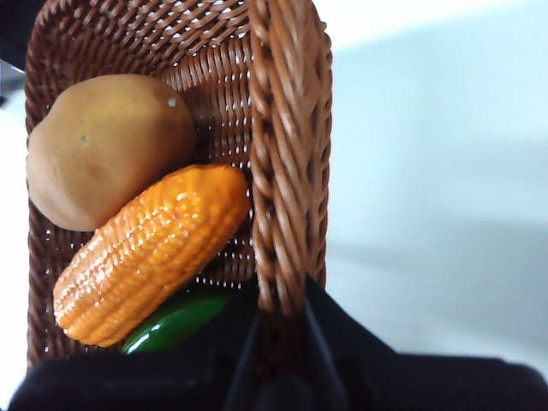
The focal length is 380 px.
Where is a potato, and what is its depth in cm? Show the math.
Location: (115, 132)
Endpoints: (30, 195), (176, 91)
Span in the image = √((176 − 30)² + (195 − 91)²) = 179 px
Real span ≈ 7.6 cm
Depth = focal length × real span ÷ span in the image = 380 × 7.6 ÷ 179 = 16.1 cm
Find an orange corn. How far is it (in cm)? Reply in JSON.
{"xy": [152, 247], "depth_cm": 14.3}
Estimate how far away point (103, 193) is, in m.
0.159
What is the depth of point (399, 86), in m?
0.293
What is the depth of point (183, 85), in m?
0.208
